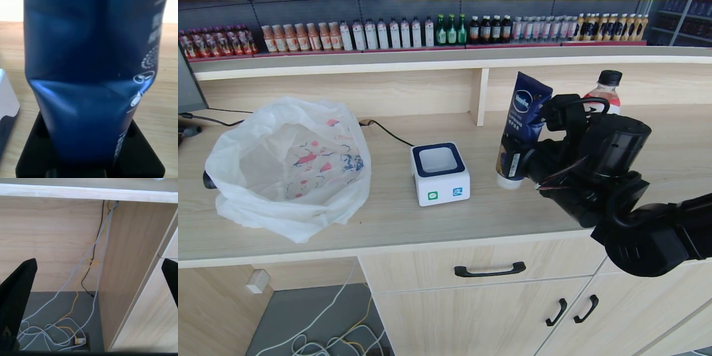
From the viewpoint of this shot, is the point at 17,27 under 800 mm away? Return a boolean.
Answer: True
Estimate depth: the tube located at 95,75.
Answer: Around 52 mm.
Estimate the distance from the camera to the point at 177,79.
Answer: The point at 177,79 sits about 305 mm away.
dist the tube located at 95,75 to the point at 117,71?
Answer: Roughly 6 mm in a straight line.
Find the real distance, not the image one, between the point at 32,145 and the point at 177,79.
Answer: Roughly 288 mm.
